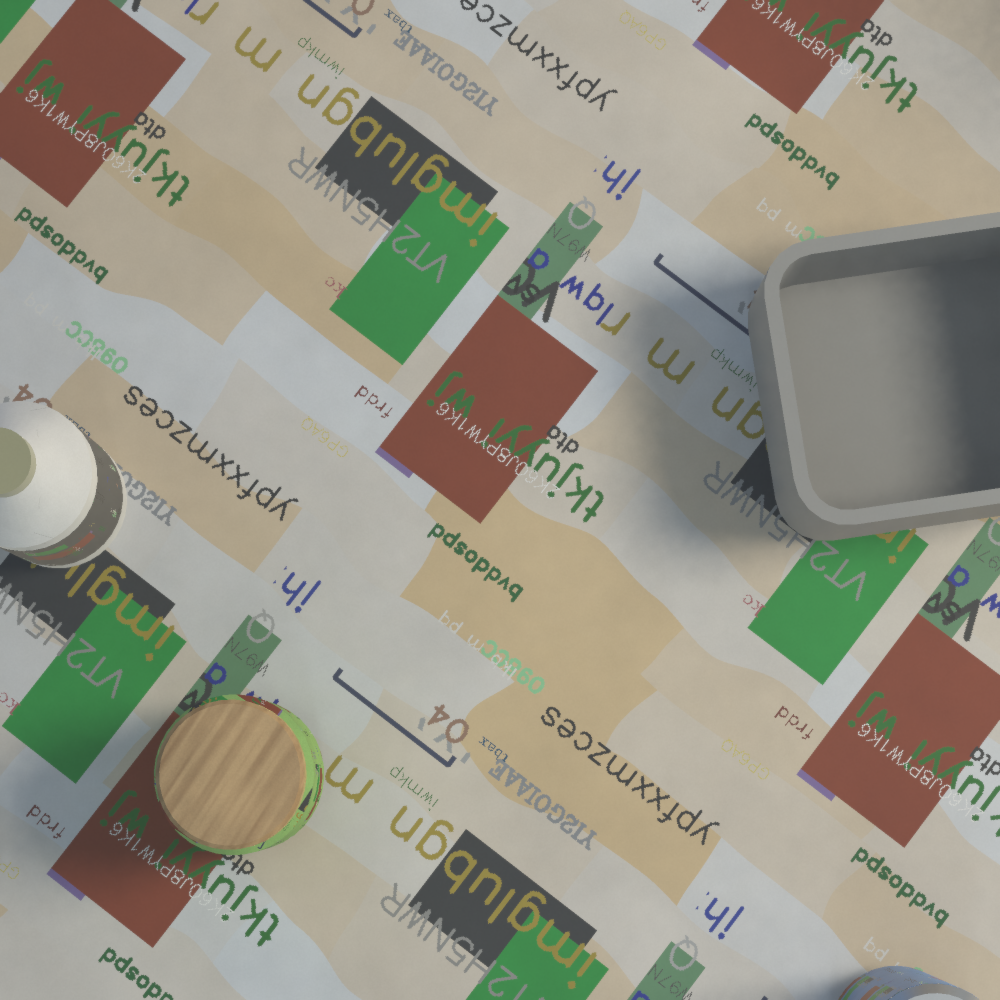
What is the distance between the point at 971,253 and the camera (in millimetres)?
1313

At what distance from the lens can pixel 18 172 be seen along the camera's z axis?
1337 millimetres

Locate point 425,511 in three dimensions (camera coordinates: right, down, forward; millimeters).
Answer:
(-38, 6, 1319)

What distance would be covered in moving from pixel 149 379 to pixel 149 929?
277 millimetres

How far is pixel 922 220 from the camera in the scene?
4.381 feet

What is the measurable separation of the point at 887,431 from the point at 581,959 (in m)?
0.31

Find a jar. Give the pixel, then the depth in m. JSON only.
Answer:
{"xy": [238, 774], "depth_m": 1.204}

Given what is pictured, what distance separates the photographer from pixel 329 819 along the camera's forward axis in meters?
1.30

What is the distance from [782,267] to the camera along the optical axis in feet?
4.10

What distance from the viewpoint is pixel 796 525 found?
1301 mm

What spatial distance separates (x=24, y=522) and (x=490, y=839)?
11.37 inches

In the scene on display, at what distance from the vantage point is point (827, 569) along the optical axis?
1316mm

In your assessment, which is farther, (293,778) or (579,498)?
(579,498)

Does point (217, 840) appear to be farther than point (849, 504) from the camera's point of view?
No

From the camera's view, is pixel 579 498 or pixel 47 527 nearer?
pixel 47 527

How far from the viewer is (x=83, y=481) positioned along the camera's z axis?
119.9 cm

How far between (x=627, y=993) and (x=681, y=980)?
2.8 cm

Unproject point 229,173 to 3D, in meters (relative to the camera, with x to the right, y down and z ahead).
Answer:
(-0.139, -0.168, 1.337)
